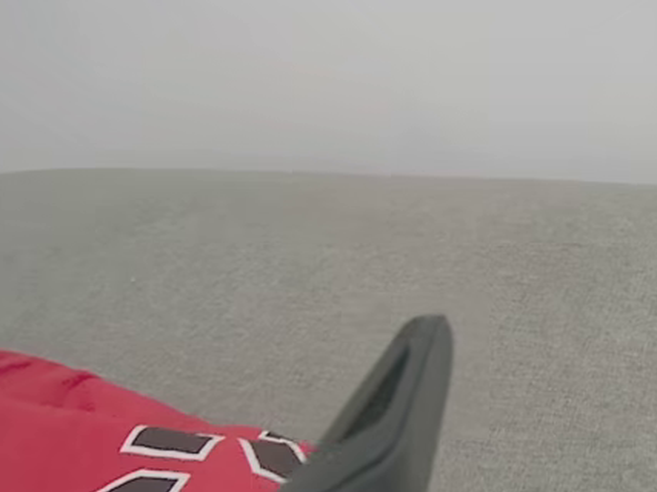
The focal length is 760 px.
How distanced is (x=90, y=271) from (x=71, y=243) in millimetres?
56

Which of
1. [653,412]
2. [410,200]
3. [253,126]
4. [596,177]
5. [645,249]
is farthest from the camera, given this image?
[253,126]

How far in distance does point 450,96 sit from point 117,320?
362 mm

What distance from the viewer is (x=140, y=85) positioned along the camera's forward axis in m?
0.860

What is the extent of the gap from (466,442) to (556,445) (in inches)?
1.43

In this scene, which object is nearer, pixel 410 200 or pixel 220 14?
pixel 410 200

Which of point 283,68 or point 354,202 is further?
point 283,68

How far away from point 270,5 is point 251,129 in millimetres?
138

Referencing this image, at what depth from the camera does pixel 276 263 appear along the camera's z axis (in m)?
0.481

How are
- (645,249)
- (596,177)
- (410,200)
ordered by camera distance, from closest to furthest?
(645,249) → (410,200) → (596,177)

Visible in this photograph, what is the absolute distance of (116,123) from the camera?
901 millimetres

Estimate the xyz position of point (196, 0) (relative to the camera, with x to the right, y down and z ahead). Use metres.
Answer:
(-0.118, -0.229, 0.775)

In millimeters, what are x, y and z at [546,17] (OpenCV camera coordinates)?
(177, -193, 619)

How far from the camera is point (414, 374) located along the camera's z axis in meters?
0.096

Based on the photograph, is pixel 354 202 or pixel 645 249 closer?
pixel 645 249

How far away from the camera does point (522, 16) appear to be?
0.630 meters

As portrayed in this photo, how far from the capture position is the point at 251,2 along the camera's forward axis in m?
0.747

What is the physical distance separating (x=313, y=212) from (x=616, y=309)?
0.242 meters

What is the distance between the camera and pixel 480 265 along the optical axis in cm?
42.0

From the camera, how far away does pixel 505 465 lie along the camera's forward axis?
29.5 cm

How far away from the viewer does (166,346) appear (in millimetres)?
432

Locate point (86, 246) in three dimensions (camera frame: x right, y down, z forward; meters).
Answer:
(-0.151, -0.001, 0.578)

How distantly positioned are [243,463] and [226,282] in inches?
7.89
